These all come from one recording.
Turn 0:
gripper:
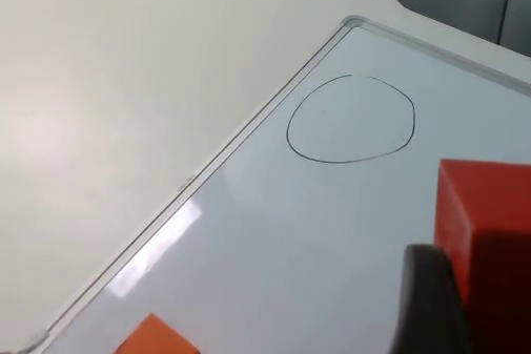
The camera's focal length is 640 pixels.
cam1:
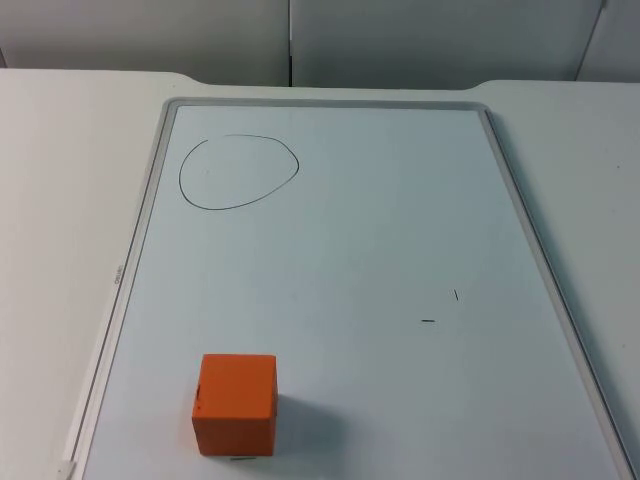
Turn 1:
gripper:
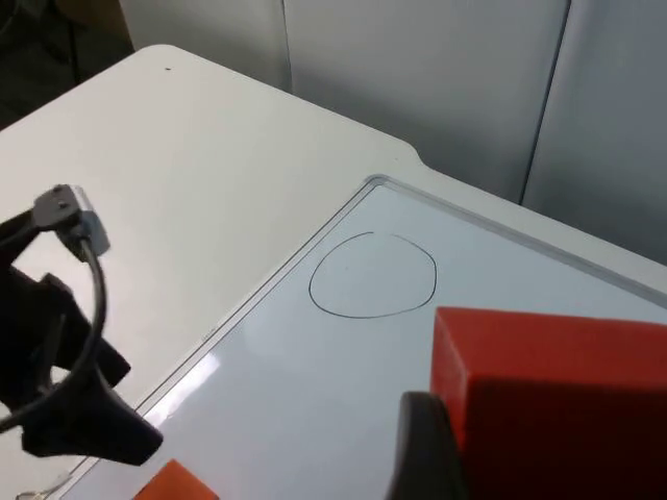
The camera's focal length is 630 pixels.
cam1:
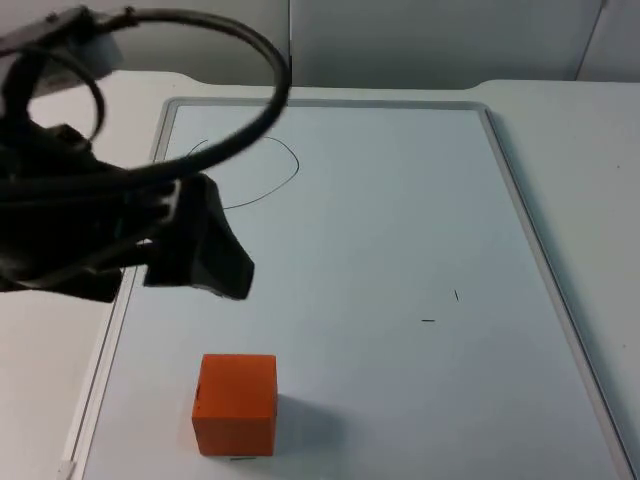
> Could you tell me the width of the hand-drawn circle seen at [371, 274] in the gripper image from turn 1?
About 13.0 cm
